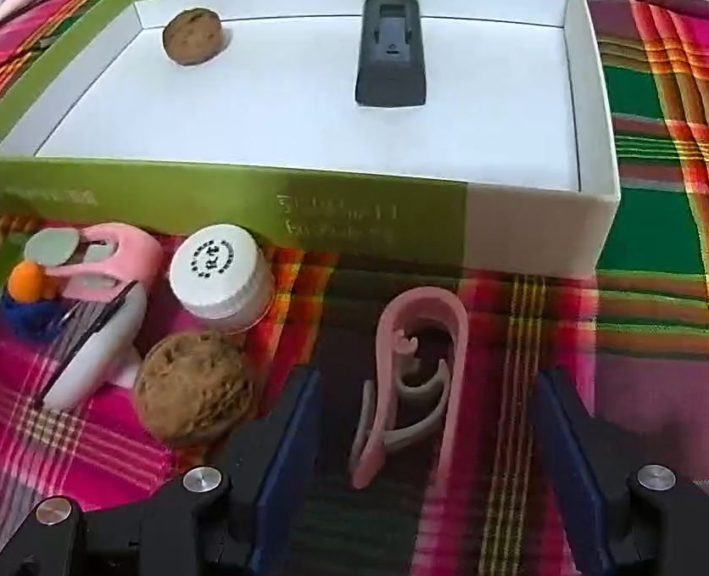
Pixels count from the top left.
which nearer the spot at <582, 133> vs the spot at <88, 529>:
The spot at <88, 529>.
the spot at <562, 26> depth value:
20.4 cm.
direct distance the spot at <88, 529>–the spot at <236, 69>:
20.0 cm.
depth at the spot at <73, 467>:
13.0 cm.
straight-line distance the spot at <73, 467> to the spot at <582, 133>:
19.3 cm.
